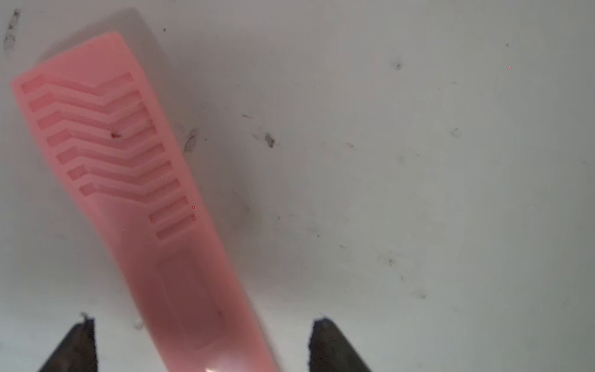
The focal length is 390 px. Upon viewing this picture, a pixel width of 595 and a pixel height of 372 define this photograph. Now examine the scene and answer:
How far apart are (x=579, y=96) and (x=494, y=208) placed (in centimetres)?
4.8

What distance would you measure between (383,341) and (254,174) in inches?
2.51

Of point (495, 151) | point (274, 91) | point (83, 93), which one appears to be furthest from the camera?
point (495, 151)

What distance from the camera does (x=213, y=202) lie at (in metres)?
0.122

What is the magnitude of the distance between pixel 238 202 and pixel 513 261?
0.093 metres

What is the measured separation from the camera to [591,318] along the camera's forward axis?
0.167 metres

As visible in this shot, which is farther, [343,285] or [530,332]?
[530,332]

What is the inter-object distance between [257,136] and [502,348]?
103 mm

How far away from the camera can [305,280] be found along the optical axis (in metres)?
0.134

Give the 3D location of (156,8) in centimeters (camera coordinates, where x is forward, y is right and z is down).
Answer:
(11.0, -4.3, -5.1)

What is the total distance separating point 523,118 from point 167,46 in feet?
0.396

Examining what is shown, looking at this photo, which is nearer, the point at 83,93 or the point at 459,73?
the point at 83,93

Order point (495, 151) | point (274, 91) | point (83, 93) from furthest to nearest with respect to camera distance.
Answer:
point (495, 151), point (274, 91), point (83, 93)

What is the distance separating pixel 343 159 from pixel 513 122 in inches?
2.38

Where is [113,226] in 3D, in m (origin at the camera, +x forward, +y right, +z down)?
(0.102, -0.050, 0.011)

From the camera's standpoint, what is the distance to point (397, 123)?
13.9 cm

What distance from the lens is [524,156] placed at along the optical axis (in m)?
0.155

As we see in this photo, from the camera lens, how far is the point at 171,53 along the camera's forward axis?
0.372 ft

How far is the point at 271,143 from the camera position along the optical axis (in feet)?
0.414

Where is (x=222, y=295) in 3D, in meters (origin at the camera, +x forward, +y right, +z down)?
(0.113, -0.022, 0.028)

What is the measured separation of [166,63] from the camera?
113 mm

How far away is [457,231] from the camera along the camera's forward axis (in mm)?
149

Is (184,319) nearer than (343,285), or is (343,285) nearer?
(184,319)
